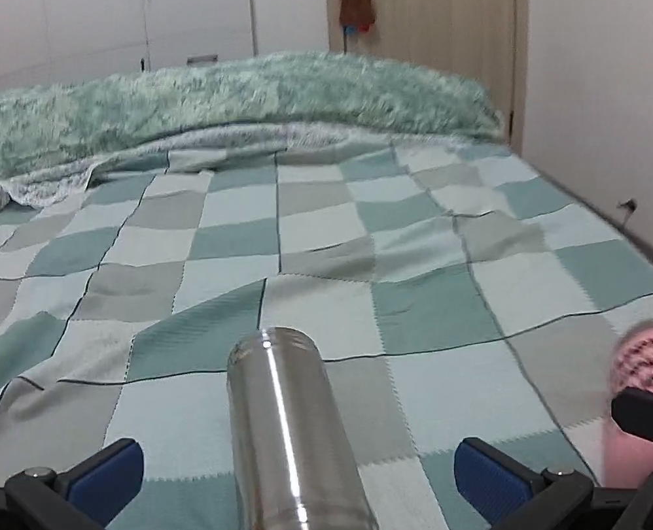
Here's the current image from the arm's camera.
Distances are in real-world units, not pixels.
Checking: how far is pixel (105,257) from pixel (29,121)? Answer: It comes to 23.2 inches.
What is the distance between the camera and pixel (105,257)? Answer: Maybe 20.1 inches.
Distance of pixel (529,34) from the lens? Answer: Maybe 77.8 inches.
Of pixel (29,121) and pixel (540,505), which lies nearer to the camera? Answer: Going with pixel (540,505).
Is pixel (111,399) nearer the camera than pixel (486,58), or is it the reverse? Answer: Pixel (111,399) is closest.
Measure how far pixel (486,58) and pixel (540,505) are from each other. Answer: It's about 89.7 inches.
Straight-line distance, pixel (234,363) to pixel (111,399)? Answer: About 4.3 inches.
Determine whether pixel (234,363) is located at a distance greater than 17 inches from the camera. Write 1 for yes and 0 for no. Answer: 0
